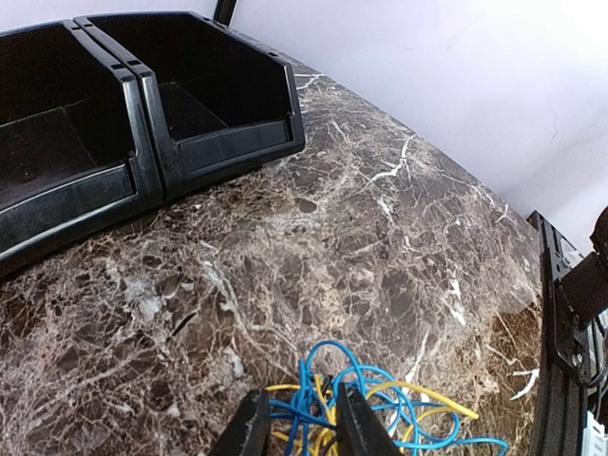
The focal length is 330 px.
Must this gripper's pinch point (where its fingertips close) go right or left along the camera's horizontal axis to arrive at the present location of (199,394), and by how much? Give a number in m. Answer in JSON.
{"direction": "left", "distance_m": 0.045}

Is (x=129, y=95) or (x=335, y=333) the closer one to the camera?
(x=129, y=95)

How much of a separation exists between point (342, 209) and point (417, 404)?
0.15 m

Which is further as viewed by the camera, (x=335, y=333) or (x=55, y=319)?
(x=335, y=333)

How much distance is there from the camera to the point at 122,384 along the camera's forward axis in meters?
0.12

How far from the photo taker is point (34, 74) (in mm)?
177

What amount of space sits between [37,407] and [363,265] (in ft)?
0.67

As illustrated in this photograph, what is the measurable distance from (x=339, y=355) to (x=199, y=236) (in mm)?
105

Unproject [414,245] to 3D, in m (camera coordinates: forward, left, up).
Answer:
(0.251, -0.096, -0.013)

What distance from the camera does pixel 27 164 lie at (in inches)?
6.67

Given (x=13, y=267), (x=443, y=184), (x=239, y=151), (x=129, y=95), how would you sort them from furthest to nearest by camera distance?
(x=443, y=184) → (x=239, y=151) → (x=129, y=95) → (x=13, y=267)

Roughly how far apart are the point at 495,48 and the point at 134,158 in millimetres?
496

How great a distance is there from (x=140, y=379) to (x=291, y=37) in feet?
2.02

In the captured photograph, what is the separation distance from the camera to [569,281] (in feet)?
0.86

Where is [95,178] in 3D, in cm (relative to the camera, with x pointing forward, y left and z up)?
(13.3, 9.4, 2.4)

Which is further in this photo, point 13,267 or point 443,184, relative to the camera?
point 443,184

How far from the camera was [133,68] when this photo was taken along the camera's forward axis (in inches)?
5.54

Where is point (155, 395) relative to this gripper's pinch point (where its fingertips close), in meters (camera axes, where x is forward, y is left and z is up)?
(0.027, 0.063, -0.018)

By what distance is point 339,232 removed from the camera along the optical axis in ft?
0.76

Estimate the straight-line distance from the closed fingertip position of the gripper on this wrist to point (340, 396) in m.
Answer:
0.01

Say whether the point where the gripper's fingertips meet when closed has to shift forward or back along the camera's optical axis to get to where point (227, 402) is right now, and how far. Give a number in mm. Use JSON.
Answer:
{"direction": "forward", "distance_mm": 37}

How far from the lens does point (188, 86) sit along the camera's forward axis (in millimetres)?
287

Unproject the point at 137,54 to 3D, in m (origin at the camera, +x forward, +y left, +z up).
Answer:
(0.243, 0.144, 0.158)

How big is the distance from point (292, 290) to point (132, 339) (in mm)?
91

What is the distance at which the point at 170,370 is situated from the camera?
0.426ft

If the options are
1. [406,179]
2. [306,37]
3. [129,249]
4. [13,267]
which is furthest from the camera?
[306,37]

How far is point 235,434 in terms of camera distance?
0.07 m
